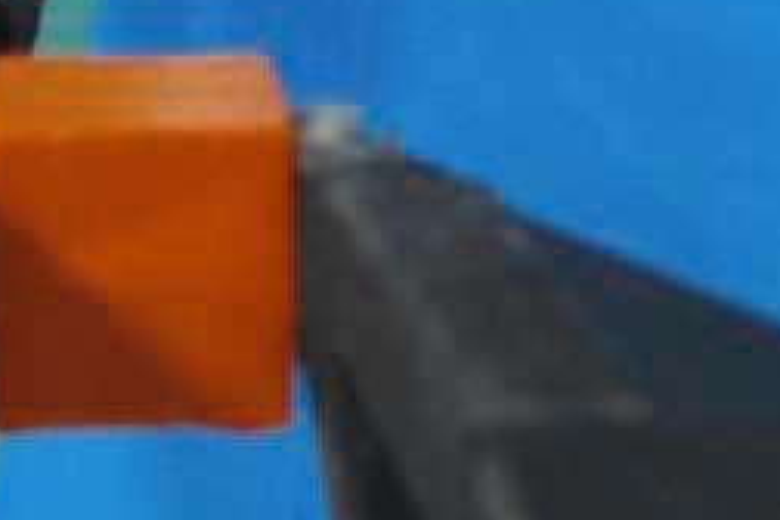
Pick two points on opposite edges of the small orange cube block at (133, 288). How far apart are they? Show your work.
Physical size ≈ 2.9 cm
Endpoints: (133, 57), (133, 428)
Apparent size = 428 - 57 = 371 px
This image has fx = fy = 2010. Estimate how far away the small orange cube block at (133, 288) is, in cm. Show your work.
Depth = focal length * physical size / apparent size = 2010 * 2.9 / 371 = 15.7 cm
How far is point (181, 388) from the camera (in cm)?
15.4
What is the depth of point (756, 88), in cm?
40.2
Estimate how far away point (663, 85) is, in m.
0.41
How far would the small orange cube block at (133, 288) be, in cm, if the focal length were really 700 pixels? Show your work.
Depth = focal length * physical size / apparent size = 700 * 2.9 / 371 = 5.5 cm
